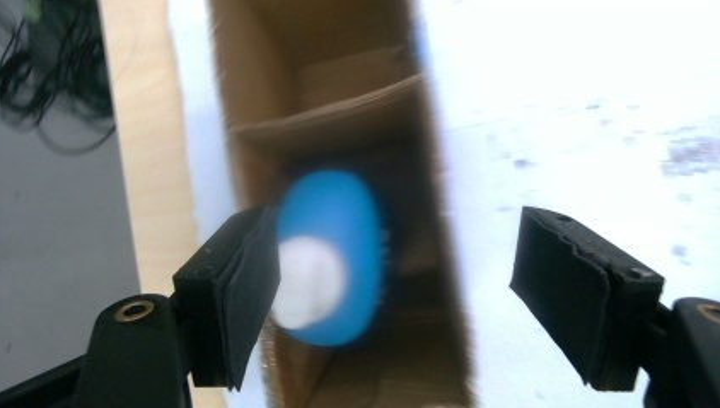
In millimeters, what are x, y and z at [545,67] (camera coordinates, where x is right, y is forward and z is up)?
(160, 317, 118)

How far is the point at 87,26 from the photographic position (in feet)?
3.390

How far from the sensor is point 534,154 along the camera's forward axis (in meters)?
0.316

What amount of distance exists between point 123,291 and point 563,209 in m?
1.100

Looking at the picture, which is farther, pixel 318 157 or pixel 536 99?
pixel 536 99

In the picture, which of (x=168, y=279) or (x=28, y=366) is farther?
(x=28, y=366)

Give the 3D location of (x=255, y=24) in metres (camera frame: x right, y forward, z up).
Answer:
(-0.070, 0.243, 0.119)

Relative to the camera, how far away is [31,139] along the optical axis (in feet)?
3.504

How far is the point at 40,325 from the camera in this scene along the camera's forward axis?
3.408 ft

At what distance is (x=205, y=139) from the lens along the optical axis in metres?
0.355

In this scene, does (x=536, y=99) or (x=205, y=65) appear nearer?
(x=536, y=99)

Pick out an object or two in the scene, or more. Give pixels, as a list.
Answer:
- blue bottle [330,255]

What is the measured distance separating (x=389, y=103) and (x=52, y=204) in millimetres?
1253

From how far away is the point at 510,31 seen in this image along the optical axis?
0.321 meters

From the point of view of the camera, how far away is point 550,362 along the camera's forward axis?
1.016ft

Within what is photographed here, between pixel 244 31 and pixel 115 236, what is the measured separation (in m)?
1.027

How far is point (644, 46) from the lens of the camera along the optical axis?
0.307 meters

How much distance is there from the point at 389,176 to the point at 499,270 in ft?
0.407
